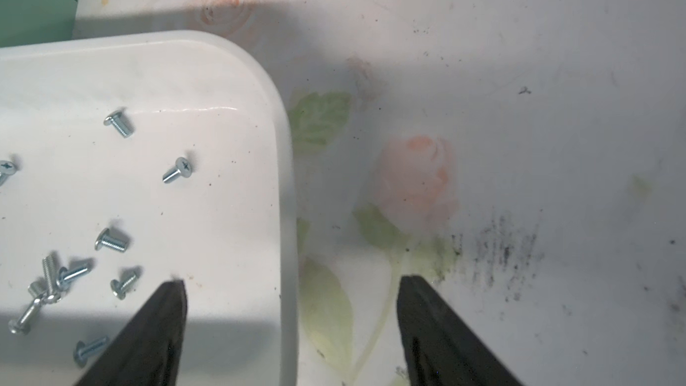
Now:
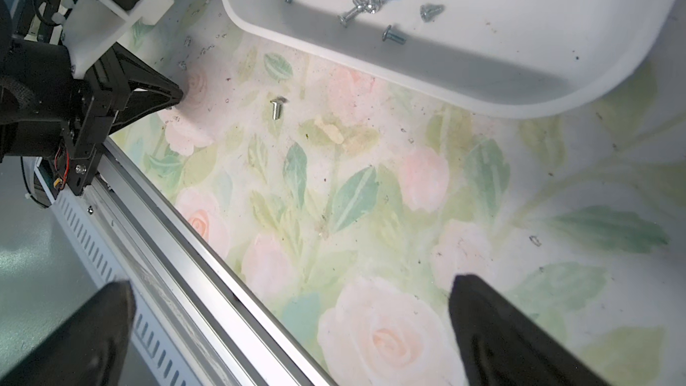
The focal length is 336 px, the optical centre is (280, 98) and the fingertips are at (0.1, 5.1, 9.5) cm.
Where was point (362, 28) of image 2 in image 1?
[51, 325]
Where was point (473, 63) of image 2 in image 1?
[191, 335]
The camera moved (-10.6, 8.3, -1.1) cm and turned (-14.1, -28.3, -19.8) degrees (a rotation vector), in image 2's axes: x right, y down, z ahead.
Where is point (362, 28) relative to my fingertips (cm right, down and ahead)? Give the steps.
In image 1: (51, 325)
Lens distortion: small
With the camera's turn undone = (51, 325) rotated by (14.1, 28.3, 19.8) degrees = (220, 151)
Parallax in x = 220 − 362 = -142 px
Pixels from centre = 220 − 280 = -60 px
Depth = (focal length × move right − pixels from centre × move ahead) ÷ parallax = (336 × (-10.6) − (-60) × (-1.1)) ÷ (-142) = (-3561.6 − 66) ÷ (-142) = -3627.6 ÷ (-142) = 25.5 cm
Right of the camera ≈ 6.3 cm
Down from the camera ≈ -5.0 cm
From the fingertips = (right, down, depth) − fingertips = (6.3, -5.0, 25.5) − (0.1, 5.1, 9.5) = (6.2, -10.1, 16.0) cm
Would the fingertips close on that exact spot? no
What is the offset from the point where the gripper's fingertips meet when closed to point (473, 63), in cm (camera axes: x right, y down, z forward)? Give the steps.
In image 1: (191, 335)
Lens distortion: small
With the camera's turn undone = (191, 335) rotated by (14.1, 28.3, 19.8) degrees = (307, 211)
Parallax in x = 307 − 473 = -166 px
Pixels from centre = 307 − 280 = 27 px
Depth = (focal length × move right − pixels from centre × move ahead) ÷ parallax = (336 × (-10.6) − 27 × (-1.1)) ÷ (-166) = (-3561.6 − (-29.7)) ÷ (-166) = -3531.9 ÷ (-166) = 21.3 cm
Right of the camera = (x − centre x) × depth ÷ focal length = (473 − 280) × 21.3 ÷ 336 = 12.2 cm
Down from the camera = (y − centre y) × depth ÷ focal length = (63 − 98) × 21.3 ÷ 336 = -2.2 cm
From the fingertips = (right, down, depth) − fingertips = (12.2, -2.2, 21.3) − (0.1, 5.1, 9.5) = (12.1, -7.3, 11.8) cm
Would the fingertips close on that exact spot? no
